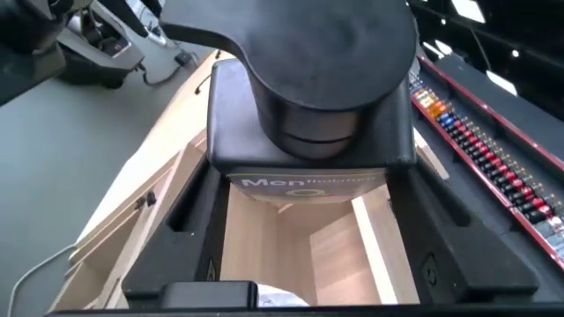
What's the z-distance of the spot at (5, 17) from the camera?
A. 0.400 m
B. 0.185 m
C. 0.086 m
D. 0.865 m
A. 0.400 m
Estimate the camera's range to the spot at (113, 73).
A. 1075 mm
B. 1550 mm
B. 1550 mm
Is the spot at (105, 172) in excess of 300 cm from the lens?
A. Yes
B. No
B. No
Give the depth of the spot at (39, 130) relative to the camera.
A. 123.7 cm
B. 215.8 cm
A. 123.7 cm
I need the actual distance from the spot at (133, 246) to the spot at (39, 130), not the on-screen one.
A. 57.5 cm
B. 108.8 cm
B. 108.8 cm
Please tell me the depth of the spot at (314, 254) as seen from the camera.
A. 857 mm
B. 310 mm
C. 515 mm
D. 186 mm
A. 857 mm
